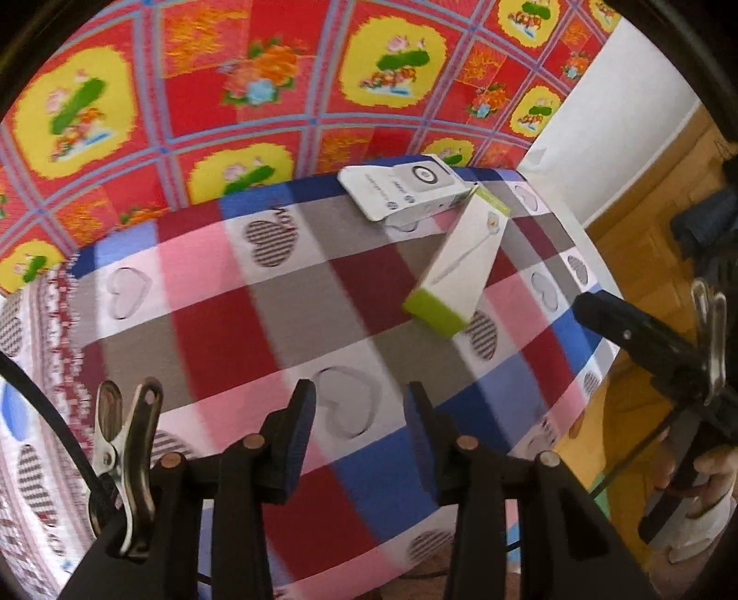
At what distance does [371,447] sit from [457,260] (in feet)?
0.586

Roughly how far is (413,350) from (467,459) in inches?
6.99

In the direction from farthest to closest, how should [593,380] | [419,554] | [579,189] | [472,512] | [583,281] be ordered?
1. [579,189]
2. [583,281]
3. [593,380]
4. [419,554]
5. [472,512]

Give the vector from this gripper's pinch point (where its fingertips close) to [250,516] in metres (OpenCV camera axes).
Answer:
(-0.024, 0.011, -0.081)

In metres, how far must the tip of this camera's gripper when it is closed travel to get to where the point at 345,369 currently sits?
0.097

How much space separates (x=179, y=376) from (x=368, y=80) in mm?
322

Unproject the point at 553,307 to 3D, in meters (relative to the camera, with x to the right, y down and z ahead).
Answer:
(0.264, -0.010, 0.322)

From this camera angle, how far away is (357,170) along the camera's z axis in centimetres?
28.2

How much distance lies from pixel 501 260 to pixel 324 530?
349mm

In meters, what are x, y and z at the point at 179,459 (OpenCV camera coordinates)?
(-0.054, 0.044, 0.065)

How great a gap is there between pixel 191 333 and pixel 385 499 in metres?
0.205

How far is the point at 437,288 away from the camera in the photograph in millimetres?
231

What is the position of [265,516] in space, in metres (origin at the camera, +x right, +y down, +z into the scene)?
(-0.069, 0.149, 0.163)

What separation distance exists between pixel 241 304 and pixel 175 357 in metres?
0.073

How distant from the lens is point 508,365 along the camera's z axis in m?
0.265

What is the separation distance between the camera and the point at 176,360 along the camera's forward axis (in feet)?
0.634

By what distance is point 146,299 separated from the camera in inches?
8.02

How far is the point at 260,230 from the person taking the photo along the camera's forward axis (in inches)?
10.21

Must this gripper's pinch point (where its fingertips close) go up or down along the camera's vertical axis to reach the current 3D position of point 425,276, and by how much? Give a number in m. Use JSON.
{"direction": "up", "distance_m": 0.067}

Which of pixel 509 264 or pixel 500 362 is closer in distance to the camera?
pixel 500 362

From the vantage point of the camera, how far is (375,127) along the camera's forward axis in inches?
10.98

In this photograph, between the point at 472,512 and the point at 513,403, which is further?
the point at 513,403

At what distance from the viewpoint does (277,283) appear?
24.2 cm

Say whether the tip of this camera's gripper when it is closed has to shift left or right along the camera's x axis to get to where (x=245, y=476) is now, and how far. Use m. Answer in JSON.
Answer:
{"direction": "left", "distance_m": 0.030}

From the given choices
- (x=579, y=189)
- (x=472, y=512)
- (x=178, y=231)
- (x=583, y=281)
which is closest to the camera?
(x=472, y=512)

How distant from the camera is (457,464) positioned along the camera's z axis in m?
0.073

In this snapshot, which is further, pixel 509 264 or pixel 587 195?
pixel 587 195
